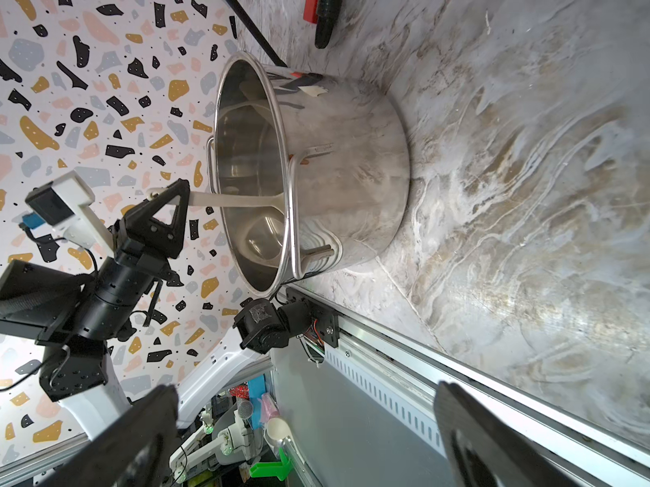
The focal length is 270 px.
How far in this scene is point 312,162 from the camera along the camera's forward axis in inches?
9.68

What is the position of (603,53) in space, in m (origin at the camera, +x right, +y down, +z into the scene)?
(0.183, -0.117, 0.190)

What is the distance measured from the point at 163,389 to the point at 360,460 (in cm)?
56.0

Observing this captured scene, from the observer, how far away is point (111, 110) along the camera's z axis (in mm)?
616

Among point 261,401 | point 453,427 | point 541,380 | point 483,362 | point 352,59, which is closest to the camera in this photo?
point 453,427

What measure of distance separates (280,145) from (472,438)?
21.2cm

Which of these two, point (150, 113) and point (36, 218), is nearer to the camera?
point (36, 218)

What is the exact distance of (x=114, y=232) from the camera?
0.309 metres

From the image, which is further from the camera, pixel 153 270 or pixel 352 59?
pixel 352 59

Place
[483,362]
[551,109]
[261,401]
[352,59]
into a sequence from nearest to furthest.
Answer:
[551,109] → [483,362] → [352,59] → [261,401]

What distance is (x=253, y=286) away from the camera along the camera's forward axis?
0.359m

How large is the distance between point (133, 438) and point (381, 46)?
396mm

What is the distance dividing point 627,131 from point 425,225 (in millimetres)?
163

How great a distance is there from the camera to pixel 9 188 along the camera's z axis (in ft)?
1.762

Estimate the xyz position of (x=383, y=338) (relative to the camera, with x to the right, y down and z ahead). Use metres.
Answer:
(0.086, 0.132, 0.413)

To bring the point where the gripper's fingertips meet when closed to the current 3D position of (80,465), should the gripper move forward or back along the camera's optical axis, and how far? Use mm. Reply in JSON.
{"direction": "back", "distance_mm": 38}

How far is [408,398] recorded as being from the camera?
15.30 inches

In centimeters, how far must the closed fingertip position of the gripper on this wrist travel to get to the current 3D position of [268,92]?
22.3

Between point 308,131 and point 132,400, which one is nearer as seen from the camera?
point 308,131

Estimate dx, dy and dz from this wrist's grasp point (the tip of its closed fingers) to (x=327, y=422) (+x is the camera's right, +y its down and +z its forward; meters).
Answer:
(0.009, 0.318, 0.510)

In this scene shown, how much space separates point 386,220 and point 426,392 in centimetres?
21.4

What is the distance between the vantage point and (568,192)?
21.6 centimetres

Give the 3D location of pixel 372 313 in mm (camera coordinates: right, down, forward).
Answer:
(71, 99, 423)

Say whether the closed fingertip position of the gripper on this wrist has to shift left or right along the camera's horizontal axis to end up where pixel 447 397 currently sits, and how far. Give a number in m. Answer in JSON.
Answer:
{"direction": "right", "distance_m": 0.046}

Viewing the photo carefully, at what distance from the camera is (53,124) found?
1.853 ft

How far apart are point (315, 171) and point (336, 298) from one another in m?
0.296

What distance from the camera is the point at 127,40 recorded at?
2.017 ft
